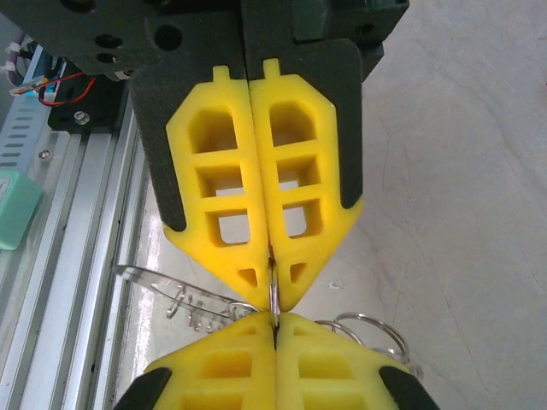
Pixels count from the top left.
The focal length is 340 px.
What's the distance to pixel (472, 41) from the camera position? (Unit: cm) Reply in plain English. The estimated depth of pixel (472, 41) from the camera is 39.8 cm.
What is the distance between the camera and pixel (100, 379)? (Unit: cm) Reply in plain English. Measured from the camera, pixel (100, 379) is 24.2 cm away.
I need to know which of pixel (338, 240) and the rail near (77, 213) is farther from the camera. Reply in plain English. Out of pixel (338, 240) and the rail near (77, 213), the one further from the camera is the rail near (77, 213).
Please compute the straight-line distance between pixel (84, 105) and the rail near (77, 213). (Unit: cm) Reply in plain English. Measured point to point, pixel (84, 105) and the rail near (77, 213) are 11.5 cm apart.
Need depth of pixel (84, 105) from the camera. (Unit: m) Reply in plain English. The distance between the lens and pixel (84, 105) is 0.335 m.
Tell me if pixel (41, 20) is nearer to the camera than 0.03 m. No.
